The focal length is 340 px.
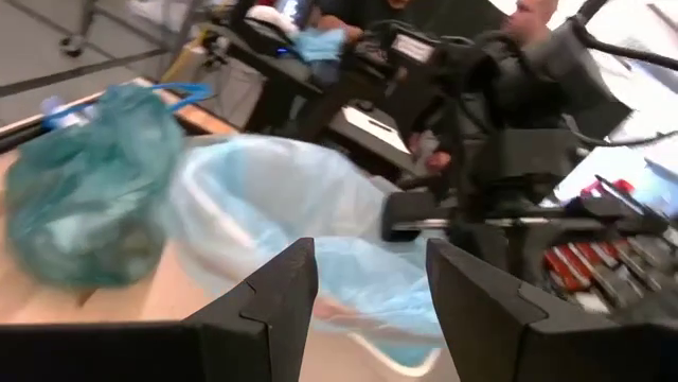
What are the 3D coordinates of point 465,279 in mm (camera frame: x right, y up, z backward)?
(28, -19, -79)

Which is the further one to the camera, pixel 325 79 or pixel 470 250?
pixel 325 79

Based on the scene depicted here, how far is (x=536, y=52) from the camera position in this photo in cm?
27.0

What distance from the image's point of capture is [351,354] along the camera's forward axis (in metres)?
0.561

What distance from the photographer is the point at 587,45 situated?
24.8 centimetres

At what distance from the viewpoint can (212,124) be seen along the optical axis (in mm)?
852

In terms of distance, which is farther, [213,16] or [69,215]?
[213,16]

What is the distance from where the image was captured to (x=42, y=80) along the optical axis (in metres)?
1.946

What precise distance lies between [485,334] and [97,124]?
18.86 inches

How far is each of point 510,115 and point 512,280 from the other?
25.8 centimetres

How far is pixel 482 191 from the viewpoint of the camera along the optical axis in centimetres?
26.5

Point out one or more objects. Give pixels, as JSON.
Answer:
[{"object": "bag", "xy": [307, 212]}]

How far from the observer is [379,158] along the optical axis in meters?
1.214

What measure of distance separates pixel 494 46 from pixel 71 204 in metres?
0.442

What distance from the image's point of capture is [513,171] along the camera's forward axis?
0.758 ft

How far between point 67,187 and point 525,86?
462 millimetres

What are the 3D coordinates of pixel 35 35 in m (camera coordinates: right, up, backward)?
(-1.992, 1.036, -2.215)

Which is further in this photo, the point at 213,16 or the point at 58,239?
the point at 213,16
